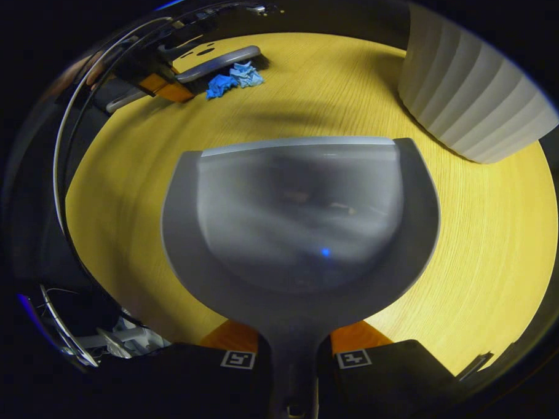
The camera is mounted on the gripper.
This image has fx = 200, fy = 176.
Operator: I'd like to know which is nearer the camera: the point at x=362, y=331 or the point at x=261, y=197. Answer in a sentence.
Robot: The point at x=362, y=331 sits closer.
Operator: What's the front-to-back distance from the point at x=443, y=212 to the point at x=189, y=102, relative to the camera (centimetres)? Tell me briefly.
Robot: About 10.7 cm further away.
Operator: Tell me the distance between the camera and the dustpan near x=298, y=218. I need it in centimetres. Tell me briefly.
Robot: Looks like 14.8 cm.
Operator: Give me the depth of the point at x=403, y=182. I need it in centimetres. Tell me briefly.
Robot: Maybe 13.3 cm.
